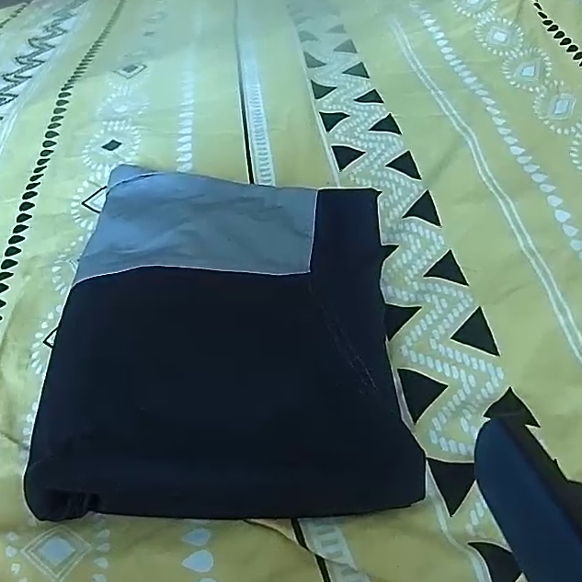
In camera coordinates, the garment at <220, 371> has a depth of 359 mm.
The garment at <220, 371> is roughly 229 mm across.
